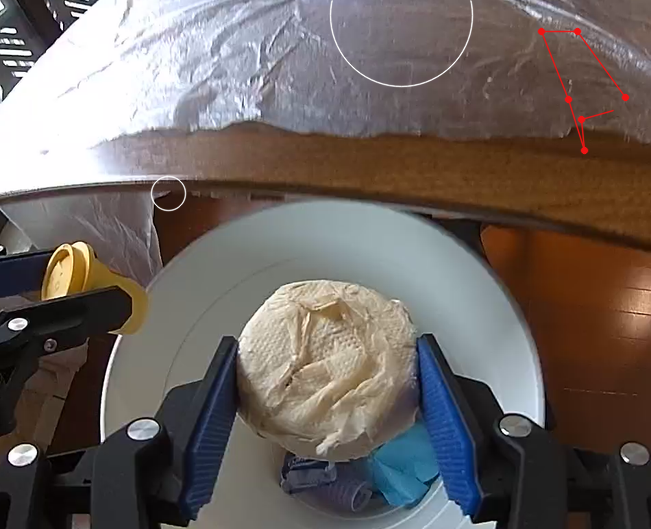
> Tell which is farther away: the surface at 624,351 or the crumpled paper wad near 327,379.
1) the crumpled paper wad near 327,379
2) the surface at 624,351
2)
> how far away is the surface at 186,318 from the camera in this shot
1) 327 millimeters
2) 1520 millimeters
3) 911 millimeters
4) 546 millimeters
1)
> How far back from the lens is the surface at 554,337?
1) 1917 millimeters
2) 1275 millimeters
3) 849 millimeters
3)
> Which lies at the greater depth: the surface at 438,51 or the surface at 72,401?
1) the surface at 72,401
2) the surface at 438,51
1)
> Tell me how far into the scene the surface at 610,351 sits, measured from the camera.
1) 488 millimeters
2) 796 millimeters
2)
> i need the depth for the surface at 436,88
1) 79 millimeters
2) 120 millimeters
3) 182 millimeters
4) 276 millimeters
3)
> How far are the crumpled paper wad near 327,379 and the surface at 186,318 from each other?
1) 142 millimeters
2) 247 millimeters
2)
